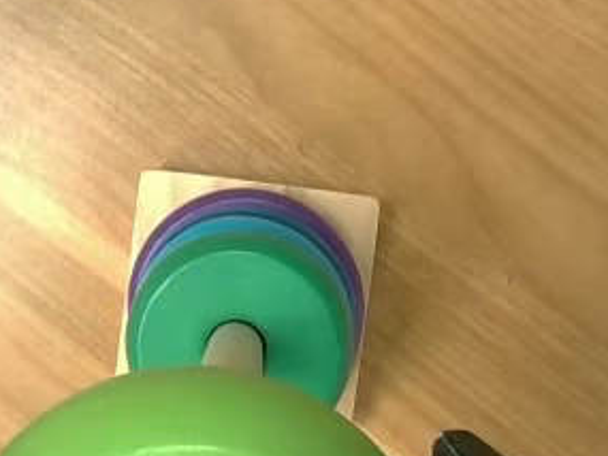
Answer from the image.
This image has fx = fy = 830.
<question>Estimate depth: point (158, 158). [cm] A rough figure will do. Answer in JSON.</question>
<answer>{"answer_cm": 30}</answer>
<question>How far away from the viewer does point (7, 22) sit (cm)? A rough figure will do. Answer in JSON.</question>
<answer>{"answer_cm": 30}</answer>
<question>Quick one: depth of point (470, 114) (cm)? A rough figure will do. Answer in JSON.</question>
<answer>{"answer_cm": 31}</answer>
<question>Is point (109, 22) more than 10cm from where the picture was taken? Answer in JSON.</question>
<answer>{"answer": true}</answer>
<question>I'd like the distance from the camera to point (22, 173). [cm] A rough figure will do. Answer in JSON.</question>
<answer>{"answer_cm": 30}</answer>
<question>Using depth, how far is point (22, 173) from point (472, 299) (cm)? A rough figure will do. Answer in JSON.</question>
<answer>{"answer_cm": 17}</answer>
